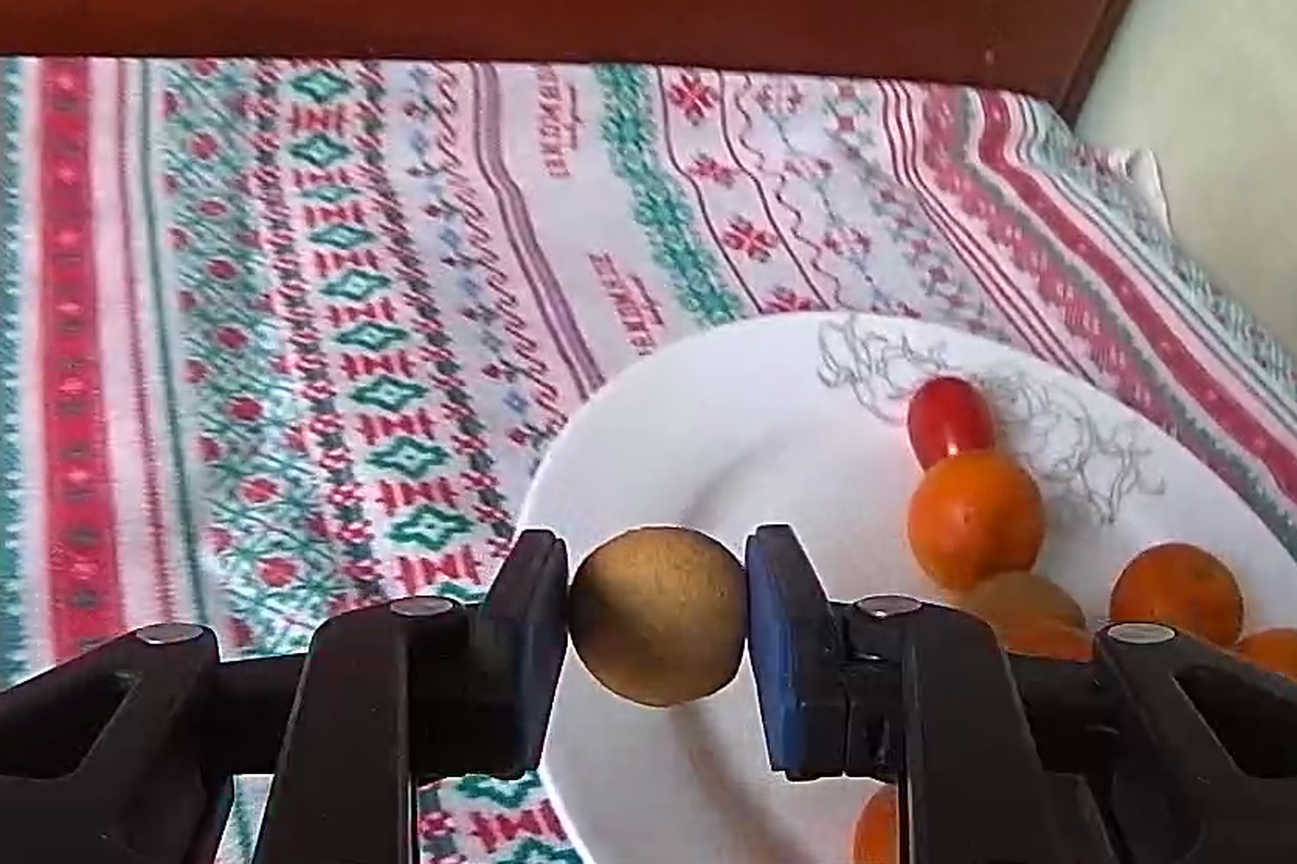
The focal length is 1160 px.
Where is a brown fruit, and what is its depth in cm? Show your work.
Position in the image: (658, 636)
Opposite edges: (658, 526), (658, 708)
Span in the image = 708 - 526 = 182 px
Actual span ≈ 2.4 cm
Distance from the camera = focal length · actual span / span in the image = 1160 · 2.4 / 182 = 15.3 cm
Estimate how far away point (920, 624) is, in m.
0.11
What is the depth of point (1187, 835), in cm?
6.5
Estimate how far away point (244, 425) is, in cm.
23.2
